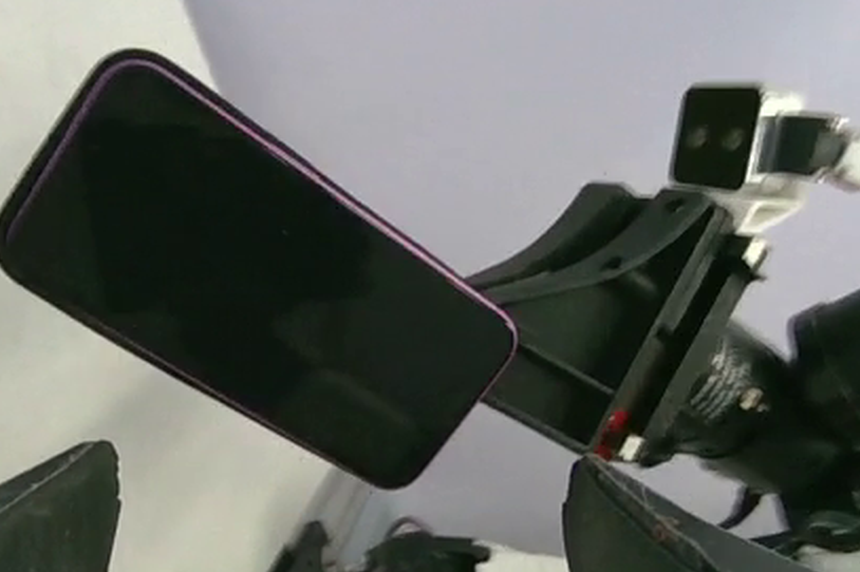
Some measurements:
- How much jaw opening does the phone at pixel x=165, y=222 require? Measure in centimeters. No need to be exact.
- It measures about 7 centimeters.
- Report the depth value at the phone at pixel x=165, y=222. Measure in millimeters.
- Its depth is about 226 millimeters.
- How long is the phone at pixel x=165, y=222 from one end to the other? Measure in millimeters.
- Maybe 145 millimeters.
